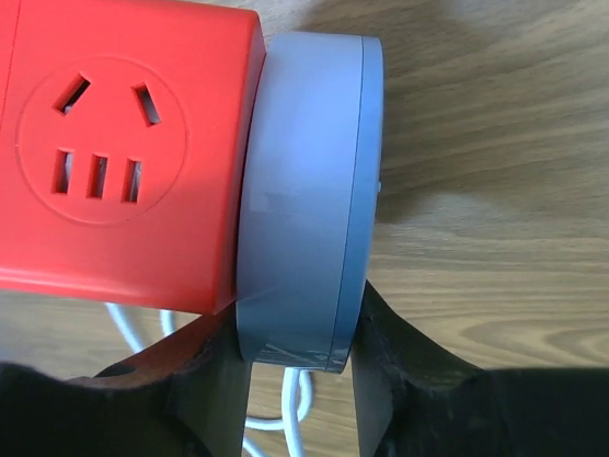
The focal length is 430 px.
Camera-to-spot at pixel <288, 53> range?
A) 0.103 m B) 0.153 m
A
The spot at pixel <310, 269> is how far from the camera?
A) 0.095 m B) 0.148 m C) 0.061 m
A
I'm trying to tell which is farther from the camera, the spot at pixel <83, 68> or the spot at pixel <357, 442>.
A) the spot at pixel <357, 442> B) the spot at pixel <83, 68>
A
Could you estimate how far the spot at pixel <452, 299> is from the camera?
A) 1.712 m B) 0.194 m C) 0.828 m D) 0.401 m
B
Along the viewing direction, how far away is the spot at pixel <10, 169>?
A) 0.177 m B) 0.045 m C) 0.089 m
C
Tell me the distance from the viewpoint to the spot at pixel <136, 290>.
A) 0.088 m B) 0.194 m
A
